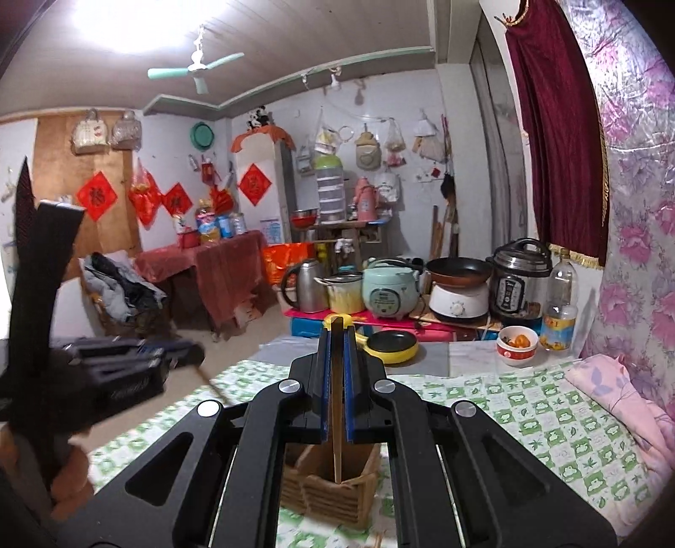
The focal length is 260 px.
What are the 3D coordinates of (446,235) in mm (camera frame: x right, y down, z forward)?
(984, -314, 2203)

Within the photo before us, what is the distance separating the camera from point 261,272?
2.23m

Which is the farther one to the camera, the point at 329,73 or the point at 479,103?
the point at 329,73

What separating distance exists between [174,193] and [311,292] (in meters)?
2.18

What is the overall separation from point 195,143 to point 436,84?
2.64 metres

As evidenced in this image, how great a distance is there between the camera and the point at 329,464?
9.89 inches

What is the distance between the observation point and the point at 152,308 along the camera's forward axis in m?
1.45

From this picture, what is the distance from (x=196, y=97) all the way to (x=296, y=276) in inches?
90.31

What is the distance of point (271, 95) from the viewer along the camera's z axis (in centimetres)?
227.0

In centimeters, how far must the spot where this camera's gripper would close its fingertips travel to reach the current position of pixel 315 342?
75.7

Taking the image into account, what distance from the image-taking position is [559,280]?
1.685ft

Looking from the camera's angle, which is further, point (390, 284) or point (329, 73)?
point (329, 73)

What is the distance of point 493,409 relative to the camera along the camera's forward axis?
15.53 inches

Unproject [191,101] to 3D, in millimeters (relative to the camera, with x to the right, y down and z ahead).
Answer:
(-1486, -1714, 1922)

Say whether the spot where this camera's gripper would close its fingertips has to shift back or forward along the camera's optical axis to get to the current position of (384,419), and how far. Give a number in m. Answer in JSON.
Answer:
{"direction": "back", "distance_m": 0.063}

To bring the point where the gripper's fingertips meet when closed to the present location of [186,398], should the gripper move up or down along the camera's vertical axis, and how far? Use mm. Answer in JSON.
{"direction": "down", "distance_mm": 278}

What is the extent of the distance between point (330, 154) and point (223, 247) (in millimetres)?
1394

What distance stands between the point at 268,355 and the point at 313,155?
2230mm

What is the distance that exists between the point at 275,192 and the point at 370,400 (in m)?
2.52

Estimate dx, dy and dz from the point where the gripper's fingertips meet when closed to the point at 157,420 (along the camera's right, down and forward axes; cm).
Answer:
(-40.0, 29.6, 26.9)

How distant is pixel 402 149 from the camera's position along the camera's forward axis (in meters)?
2.18

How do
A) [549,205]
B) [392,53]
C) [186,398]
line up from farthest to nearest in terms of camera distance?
[392,53]
[549,205]
[186,398]

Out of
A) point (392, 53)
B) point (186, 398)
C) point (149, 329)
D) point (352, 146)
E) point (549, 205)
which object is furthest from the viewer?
point (352, 146)

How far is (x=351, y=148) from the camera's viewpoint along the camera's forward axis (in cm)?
234.4

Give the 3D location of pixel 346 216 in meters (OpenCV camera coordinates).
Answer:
(0.075, -0.467, 2.255)

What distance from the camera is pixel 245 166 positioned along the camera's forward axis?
7.889 ft

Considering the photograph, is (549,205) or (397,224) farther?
(397,224)
